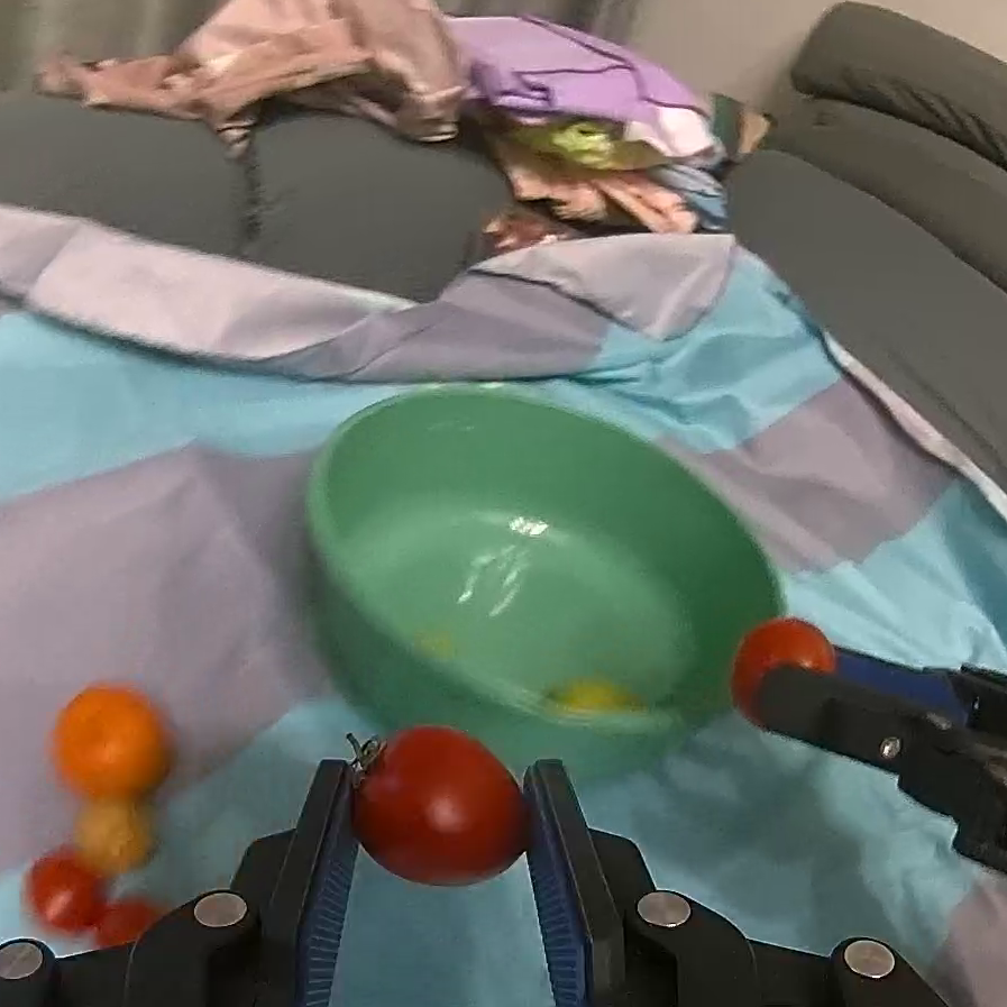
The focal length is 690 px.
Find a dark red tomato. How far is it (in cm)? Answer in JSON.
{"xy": [440, 812], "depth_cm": 10.7}
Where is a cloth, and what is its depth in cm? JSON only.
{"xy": [328, 31], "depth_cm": 43.1}
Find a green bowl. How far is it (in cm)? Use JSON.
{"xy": [515, 558], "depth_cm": 36.5}
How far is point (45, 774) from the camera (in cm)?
21.8
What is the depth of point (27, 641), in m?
0.248
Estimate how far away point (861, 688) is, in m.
0.144
